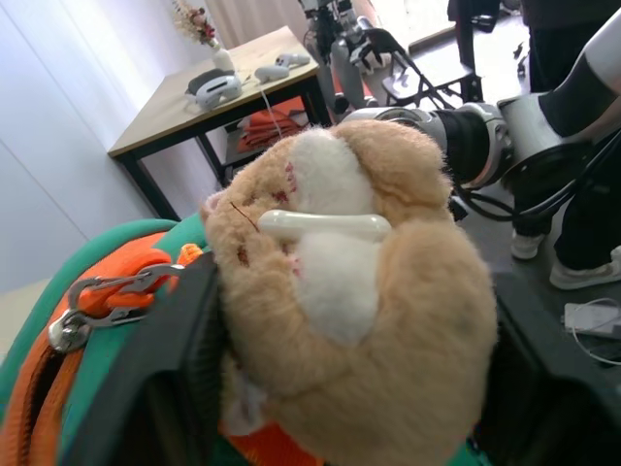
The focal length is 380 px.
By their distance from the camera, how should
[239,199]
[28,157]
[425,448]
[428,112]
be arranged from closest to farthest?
[425,448] < [239,199] < [428,112] < [28,157]

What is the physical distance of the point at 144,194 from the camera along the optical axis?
3.823 feet

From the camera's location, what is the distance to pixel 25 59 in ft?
2.953

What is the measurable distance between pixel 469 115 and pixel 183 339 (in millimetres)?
320

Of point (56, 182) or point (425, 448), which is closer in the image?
point (425, 448)

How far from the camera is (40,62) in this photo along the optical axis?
3.055 ft

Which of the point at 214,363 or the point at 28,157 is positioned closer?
the point at 214,363

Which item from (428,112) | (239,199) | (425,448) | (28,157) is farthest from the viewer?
(28,157)

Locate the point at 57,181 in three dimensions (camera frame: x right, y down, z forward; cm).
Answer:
(-59.3, -12.5, 88.7)

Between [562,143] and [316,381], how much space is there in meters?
0.337

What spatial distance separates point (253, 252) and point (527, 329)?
53mm

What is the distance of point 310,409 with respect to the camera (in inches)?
2.75

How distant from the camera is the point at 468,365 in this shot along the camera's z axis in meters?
0.067

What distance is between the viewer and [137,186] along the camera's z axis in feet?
3.760

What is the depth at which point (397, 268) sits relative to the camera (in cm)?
7.2

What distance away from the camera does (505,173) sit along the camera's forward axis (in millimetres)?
339

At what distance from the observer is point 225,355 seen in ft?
0.255

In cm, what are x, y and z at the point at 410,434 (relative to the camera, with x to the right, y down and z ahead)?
(1.7, 3.5, 6.6)

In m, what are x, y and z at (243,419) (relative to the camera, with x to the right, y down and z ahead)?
(-0.014, 0.037, 0.077)

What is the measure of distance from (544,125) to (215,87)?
3.225ft

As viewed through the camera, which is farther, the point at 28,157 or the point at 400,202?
the point at 28,157

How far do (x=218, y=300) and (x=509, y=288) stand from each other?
58mm
